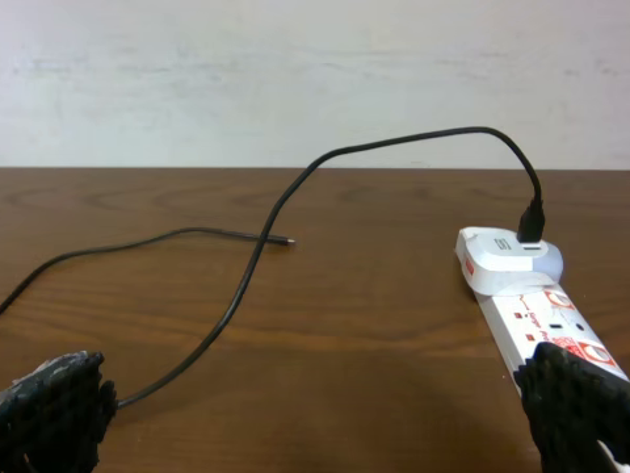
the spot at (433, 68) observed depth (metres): 0.54
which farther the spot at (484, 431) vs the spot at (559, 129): spot at (559, 129)
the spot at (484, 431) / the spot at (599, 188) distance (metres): 0.41
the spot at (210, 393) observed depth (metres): 0.29
